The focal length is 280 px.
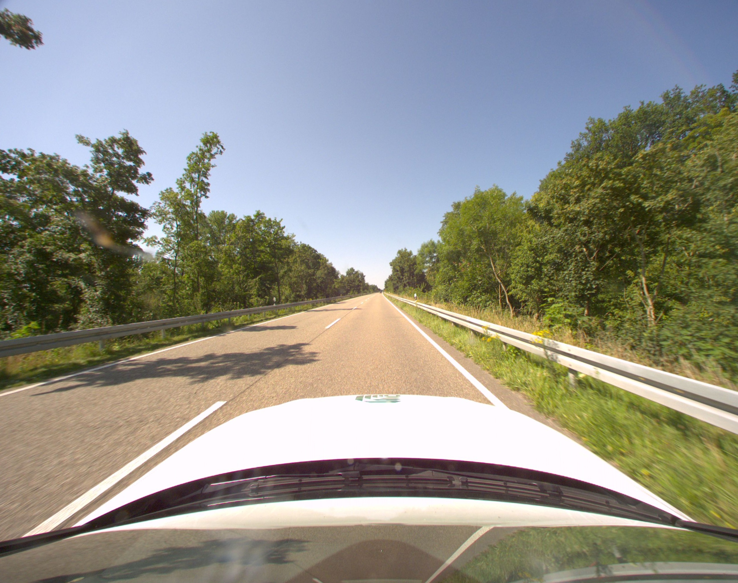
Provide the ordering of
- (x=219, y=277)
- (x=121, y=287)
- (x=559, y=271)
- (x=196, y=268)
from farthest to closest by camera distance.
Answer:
(x=219, y=277) → (x=196, y=268) → (x=121, y=287) → (x=559, y=271)

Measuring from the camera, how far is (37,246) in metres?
12.2

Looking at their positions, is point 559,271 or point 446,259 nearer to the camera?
point 559,271

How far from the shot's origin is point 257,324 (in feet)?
46.4

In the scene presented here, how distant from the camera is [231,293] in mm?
27526

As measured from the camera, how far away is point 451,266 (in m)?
20.4

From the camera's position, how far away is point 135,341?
10038 mm

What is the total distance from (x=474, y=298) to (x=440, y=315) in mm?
5135

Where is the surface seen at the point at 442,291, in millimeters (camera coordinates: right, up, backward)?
(5718, -158, -23113)

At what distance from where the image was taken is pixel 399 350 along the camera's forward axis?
7.23 meters

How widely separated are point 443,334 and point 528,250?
6135 millimetres

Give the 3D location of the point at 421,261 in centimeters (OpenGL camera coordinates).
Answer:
(591, 351, -3457)

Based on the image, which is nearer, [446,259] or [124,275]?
[124,275]

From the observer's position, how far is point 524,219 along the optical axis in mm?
14448

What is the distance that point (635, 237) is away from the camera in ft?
31.0

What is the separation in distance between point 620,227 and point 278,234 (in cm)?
3671

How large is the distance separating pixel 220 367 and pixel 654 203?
37.2ft

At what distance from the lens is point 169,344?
8565 mm

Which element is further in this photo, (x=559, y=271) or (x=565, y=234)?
(x=559, y=271)

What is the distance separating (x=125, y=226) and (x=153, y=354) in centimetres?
659

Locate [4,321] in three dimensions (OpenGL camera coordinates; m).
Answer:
(-12.56, -1.05, -9.37)

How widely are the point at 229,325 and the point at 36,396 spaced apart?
28.2ft

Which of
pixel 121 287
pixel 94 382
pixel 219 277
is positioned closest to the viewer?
pixel 94 382
